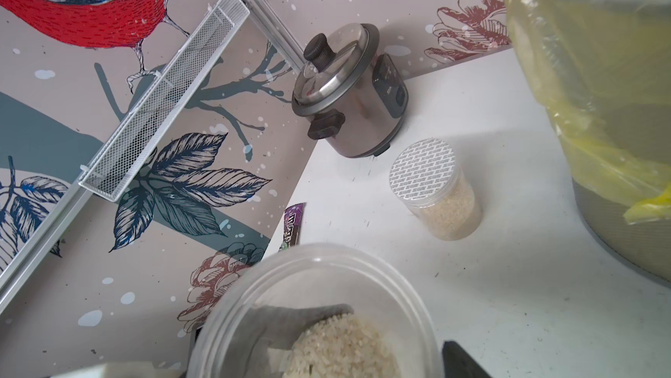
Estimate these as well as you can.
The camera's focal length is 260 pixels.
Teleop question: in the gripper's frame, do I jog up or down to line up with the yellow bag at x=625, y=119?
Up
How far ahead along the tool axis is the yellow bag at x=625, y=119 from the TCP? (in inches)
3 inches
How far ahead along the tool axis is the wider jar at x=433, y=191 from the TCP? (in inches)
8 inches
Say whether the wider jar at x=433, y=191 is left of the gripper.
No
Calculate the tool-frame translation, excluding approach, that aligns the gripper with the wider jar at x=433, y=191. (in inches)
Right 4 inches, down 1 inch
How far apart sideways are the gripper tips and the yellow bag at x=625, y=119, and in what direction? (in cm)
Right 15 centimetres
